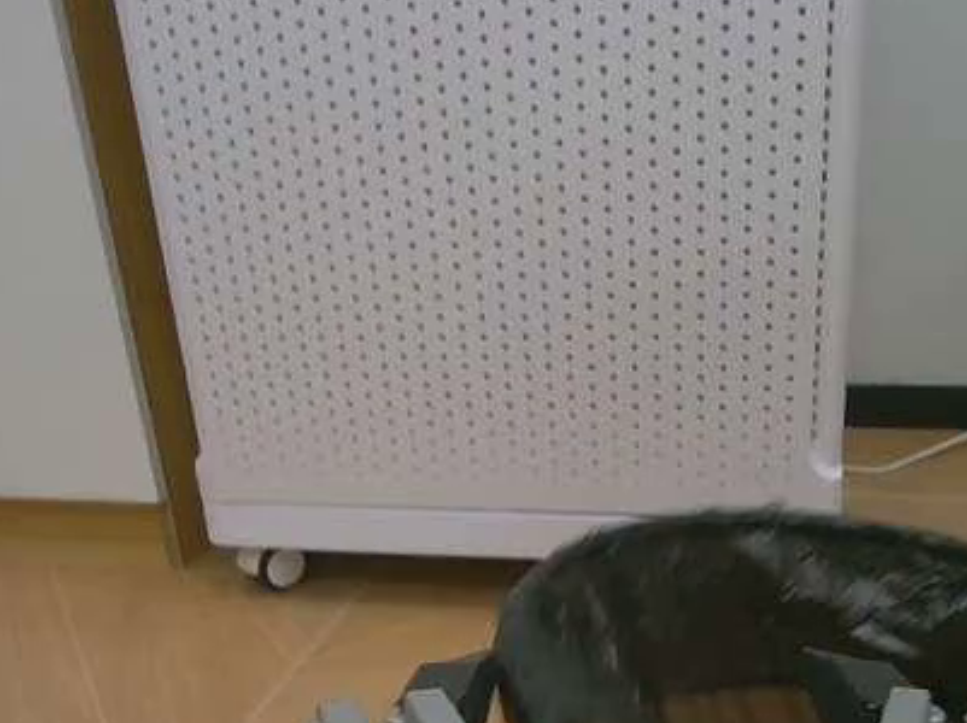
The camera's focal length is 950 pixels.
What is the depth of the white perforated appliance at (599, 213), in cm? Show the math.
Actual size ≈ 53.5 cm
Edge pixels: (157, 213), (852, 213)
Apparent size = 852 − 157 = 695 px
Depth = focal length × actual size ÷ apparent size = 950 × 53.5 ÷ 695 = 73.1 cm
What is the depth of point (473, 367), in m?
0.753
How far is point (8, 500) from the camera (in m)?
0.945
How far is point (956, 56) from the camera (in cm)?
108.6
